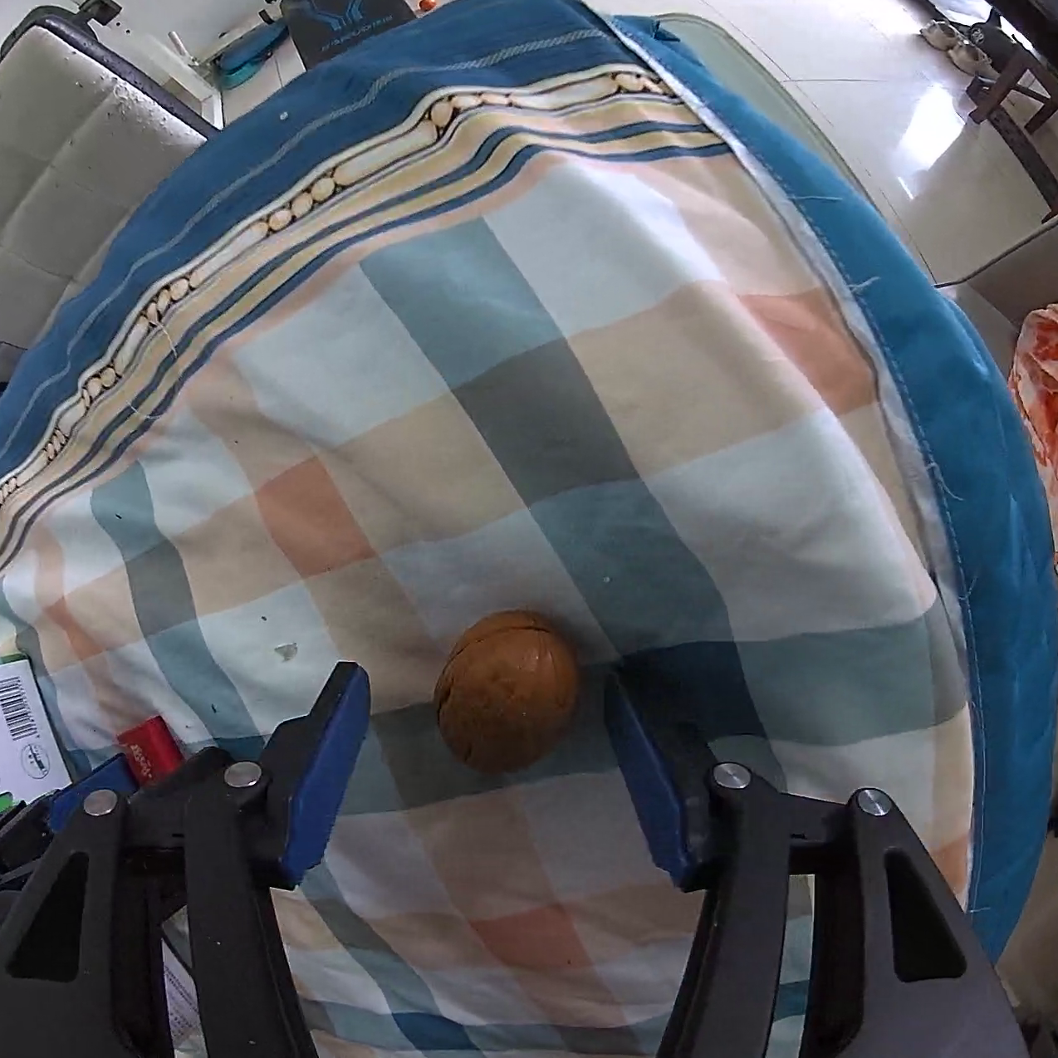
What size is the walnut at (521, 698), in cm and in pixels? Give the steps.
Actual size ≈ 2.9 cm
Edge pixels: (446, 662), (570, 722)
Size in the image = √((570 - 446)² + (722 - 662)²) = 138 px
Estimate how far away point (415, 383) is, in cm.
10.4
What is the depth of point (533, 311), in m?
0.09
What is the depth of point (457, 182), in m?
0.09
